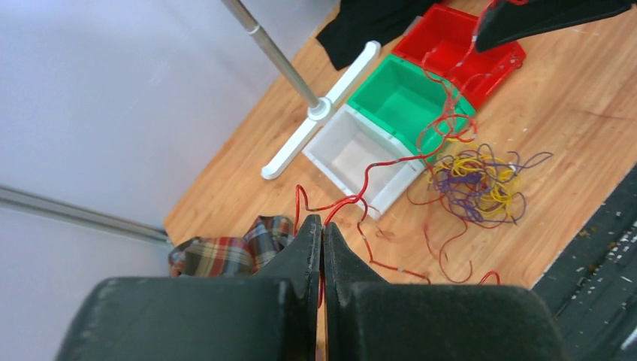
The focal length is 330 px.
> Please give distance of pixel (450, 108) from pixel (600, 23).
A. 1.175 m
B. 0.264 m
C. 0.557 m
B.
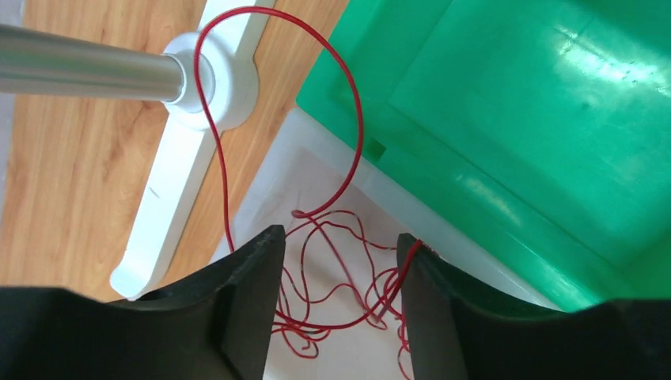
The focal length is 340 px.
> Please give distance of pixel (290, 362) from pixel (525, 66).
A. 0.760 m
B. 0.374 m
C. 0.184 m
C.
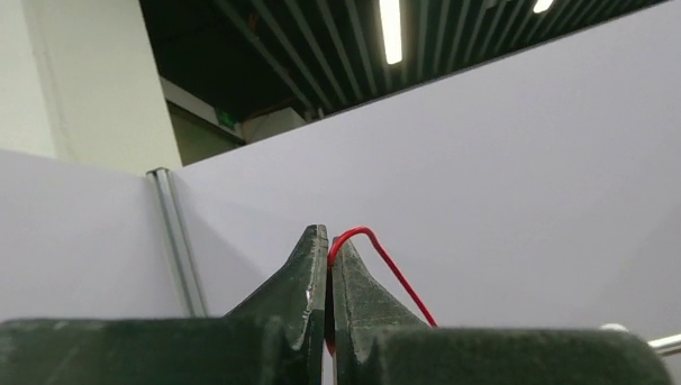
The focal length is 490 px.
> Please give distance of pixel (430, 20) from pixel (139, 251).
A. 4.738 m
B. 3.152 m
B.
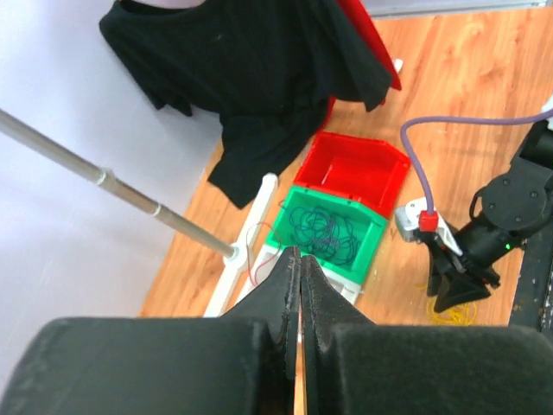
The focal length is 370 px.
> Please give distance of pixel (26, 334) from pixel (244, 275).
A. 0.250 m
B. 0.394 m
B.
